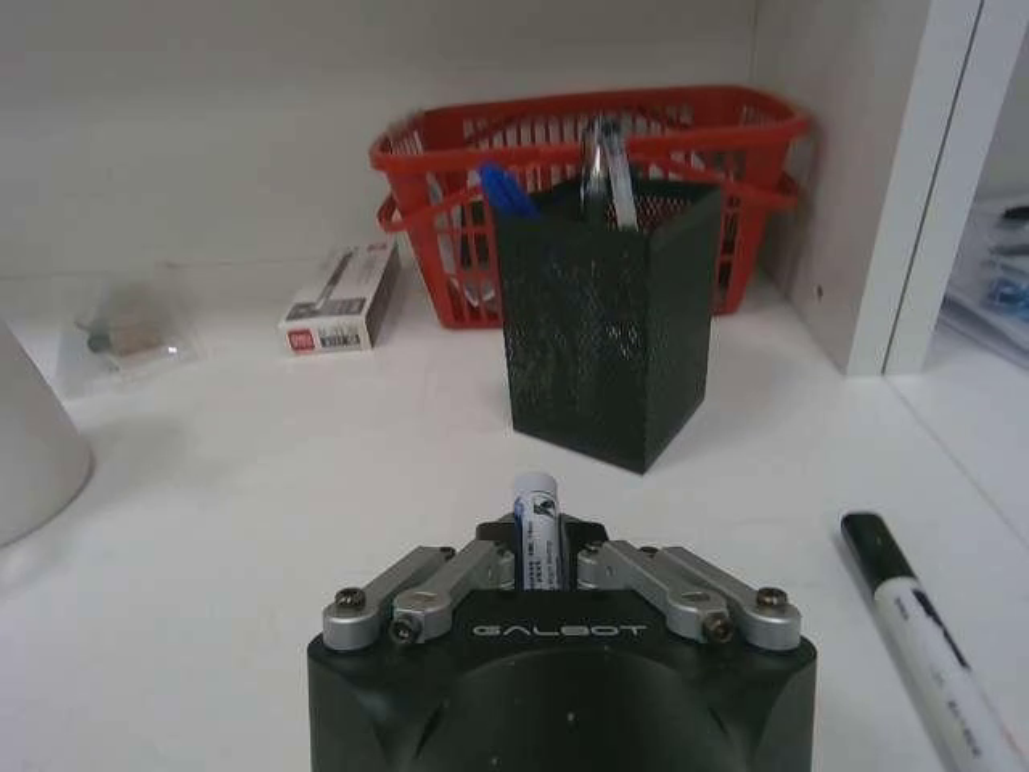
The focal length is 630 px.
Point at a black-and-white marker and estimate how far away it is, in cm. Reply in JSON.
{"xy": [930, 639], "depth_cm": 18.5}
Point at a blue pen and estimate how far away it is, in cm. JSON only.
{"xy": [504, 190], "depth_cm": 24.7}
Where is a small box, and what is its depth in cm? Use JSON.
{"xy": [341, 296], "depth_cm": 42.4}
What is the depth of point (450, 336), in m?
0.405
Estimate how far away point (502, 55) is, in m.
0.466
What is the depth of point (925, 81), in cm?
25.1
